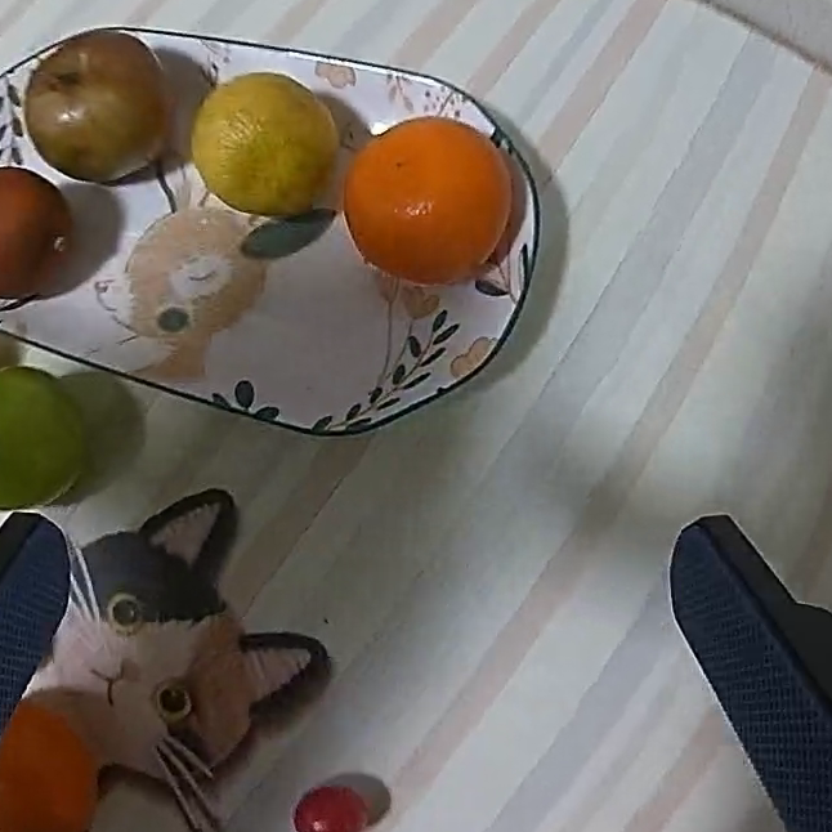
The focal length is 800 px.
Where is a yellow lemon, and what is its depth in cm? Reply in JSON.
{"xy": [260, 133], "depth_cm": 28.8}
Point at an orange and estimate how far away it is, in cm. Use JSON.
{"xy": [425, 191], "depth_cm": 27.4}
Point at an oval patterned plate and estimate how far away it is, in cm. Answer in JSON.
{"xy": [260, 318], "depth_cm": 31.5}
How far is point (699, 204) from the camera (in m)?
0.321
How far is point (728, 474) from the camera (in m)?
0.279
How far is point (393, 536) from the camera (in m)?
0.286
